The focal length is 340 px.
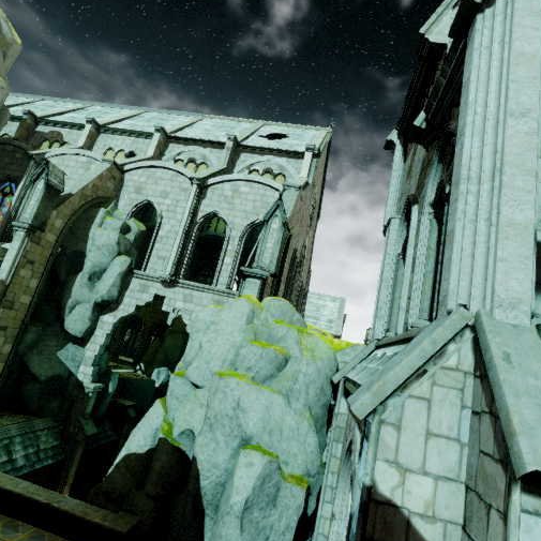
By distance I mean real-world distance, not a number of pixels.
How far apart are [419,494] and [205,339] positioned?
10.1 m

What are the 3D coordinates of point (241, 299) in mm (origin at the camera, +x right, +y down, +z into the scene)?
(-1109, 1086, 13246)

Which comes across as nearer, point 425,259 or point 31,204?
point 425,259

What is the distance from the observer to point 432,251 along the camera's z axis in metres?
7.40

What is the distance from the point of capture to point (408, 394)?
405cm

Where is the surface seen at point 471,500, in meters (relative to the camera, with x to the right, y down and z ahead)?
(2.06, 2.35, 3.57)

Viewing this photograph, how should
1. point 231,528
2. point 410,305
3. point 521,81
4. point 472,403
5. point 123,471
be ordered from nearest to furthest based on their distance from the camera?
point 472,403
point 521,81
point 410,305
point 231,528
point 123,471

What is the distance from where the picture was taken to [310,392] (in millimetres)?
10716

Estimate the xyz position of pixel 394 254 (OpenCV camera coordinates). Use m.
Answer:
(3.98, -0.54, 10.93)

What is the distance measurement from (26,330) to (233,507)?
14499 millimetres

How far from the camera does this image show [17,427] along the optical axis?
638 inches

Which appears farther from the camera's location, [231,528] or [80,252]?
[80,252]

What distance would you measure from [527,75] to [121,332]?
38.4 m

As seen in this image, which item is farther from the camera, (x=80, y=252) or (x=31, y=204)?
(x=80, y=252)

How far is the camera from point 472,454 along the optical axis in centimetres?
371

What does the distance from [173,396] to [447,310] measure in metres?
10.9

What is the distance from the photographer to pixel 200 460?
1044 cm

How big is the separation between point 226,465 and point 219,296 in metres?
10.1

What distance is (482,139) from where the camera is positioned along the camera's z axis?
15.5 ft

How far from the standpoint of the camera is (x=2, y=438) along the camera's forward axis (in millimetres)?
15312

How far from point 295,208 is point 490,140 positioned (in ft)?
45.2

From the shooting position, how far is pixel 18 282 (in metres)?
16.6

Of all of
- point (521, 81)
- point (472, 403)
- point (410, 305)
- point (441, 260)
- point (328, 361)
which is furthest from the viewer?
point (328, 361)
